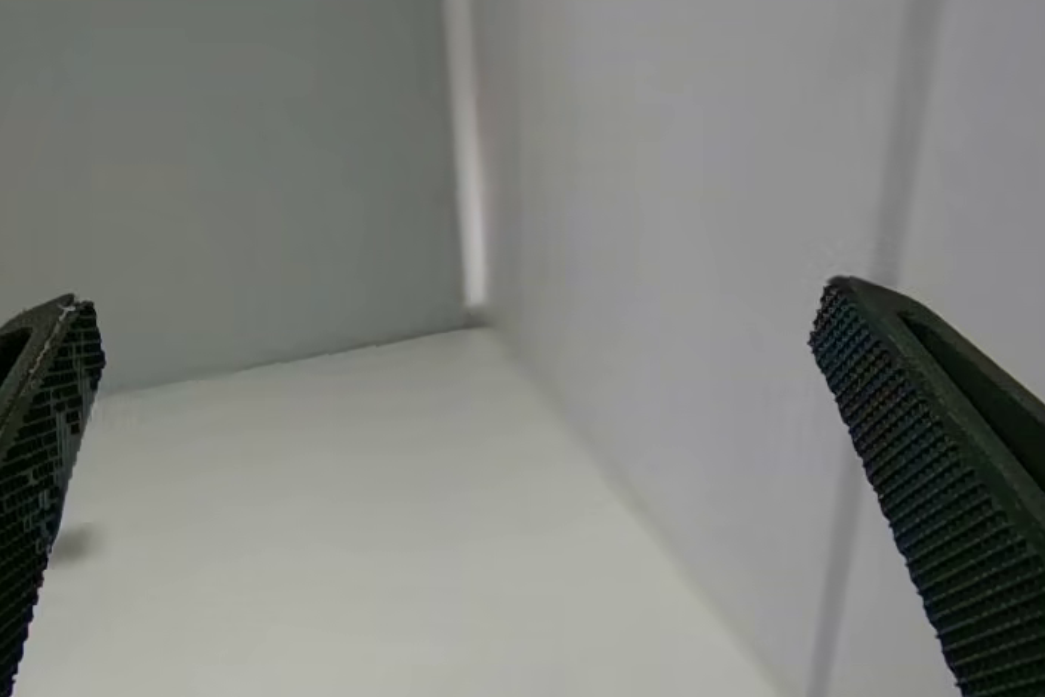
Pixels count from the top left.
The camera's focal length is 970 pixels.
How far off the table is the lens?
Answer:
Roughly 0.359m.
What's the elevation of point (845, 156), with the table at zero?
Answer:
Roughly 0.259m.
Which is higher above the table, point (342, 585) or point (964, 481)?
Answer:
Point (964, 481).
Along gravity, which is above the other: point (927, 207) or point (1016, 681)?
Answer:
Point (1016, 681).
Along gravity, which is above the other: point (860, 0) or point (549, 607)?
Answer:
Point (860, 0).
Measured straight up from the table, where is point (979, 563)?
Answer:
Roughly 0.297m.
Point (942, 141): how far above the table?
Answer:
Roughly 0.274m.
